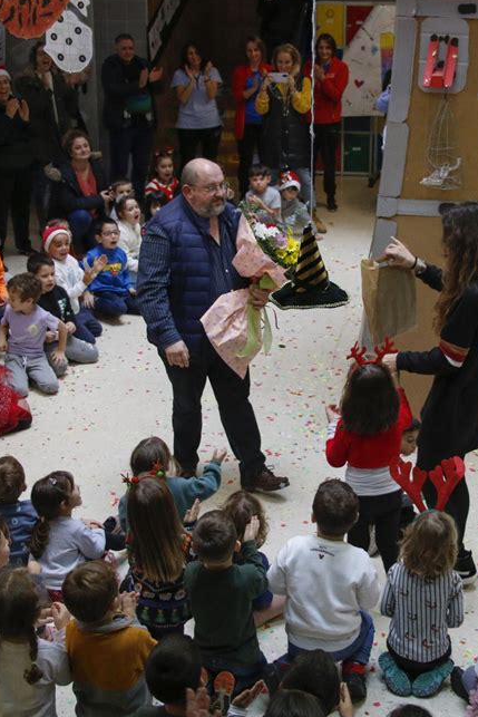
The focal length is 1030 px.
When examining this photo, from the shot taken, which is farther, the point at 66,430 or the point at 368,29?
the point at 368,29

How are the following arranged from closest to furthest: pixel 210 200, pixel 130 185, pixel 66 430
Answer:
pixel 210 200
pixel 66 430
pixel 130 185

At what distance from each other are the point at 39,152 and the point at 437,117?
4559mm

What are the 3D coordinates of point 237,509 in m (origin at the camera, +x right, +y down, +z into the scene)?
(0.00, 0.55, 3.79)

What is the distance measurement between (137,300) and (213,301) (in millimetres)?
364

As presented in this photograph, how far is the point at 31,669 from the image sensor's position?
129 inches

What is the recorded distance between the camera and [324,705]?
302cm

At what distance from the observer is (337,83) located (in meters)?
10.4

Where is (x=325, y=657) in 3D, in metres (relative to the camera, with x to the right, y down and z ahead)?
(0.27, 0.91, 3.17)

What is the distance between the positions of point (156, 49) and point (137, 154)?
4.56 ft

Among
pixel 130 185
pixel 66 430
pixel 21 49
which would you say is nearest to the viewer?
pixel 66 430

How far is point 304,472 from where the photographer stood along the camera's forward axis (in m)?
5.56

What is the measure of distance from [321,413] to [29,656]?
3.24 metres

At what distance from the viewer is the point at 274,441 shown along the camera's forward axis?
590 centimetres

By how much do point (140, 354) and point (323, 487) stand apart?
143 inches

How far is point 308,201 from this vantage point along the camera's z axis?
32.9 feet

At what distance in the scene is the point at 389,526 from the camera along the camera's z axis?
172 inches

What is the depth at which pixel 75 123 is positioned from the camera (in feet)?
31.7

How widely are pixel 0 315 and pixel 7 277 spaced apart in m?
1.75

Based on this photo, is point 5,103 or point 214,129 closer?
point 5,103

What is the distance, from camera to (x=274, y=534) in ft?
16.3

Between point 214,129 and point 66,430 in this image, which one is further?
point 214,129

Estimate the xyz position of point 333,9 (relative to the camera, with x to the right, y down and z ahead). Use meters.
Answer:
(1.05, -3.88, 11.40)
